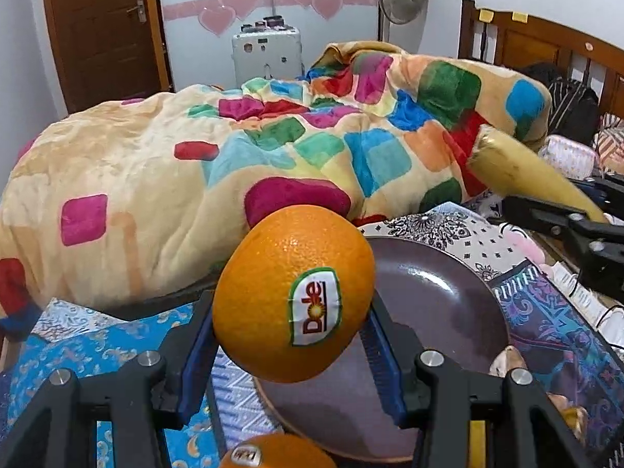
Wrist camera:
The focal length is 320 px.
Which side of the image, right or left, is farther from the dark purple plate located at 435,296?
left
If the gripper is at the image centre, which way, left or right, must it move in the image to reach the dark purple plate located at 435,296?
right
